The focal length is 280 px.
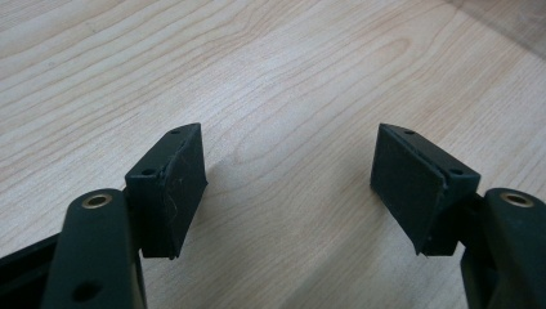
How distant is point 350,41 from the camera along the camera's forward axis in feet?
0.448

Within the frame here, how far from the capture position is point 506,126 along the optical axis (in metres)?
0.118

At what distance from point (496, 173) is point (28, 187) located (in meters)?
0.178

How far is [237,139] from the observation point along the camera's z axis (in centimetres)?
11.3

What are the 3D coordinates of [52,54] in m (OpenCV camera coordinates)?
(-0.104, -0.047, 0.130)

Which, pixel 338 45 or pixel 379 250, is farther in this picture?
pixel 338 45

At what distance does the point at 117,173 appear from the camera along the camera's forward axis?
106mm

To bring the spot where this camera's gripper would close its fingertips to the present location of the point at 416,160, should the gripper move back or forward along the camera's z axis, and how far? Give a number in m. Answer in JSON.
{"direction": "back", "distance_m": 0.038}

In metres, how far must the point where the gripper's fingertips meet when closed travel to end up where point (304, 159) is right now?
0.010

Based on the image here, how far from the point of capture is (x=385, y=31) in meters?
0.140

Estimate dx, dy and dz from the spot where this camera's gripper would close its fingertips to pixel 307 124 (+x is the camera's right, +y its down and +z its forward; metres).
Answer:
(0.009, -0.008, 0.009)

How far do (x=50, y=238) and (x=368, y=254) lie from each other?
9.0 centimetres

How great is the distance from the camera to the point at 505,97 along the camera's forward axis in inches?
4.89

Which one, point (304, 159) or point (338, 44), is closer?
point (304, 159)

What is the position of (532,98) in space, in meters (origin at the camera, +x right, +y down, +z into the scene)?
(0.116, -0.025, 0.124)

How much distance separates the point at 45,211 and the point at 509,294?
131mm

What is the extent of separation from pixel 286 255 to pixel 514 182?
93mm

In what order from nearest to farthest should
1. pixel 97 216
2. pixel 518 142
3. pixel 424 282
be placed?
pixel 97 216
pixel 424 282
pixel 518 142

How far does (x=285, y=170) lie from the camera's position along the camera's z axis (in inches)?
4.23

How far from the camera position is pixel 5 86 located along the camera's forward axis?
12.1cm

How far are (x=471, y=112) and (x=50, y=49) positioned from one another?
0.194 meters

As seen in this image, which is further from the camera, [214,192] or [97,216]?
[214,192]

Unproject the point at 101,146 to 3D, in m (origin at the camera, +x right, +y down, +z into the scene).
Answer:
(-0.068, -0.003, 0.110)

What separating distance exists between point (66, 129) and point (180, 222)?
75mm

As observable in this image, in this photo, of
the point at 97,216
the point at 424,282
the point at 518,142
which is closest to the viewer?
the point at 97,216

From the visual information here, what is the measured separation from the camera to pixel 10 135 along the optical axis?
0.111 meters

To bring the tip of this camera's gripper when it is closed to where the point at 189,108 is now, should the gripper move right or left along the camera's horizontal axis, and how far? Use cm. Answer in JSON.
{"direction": "left", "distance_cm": 4.0}
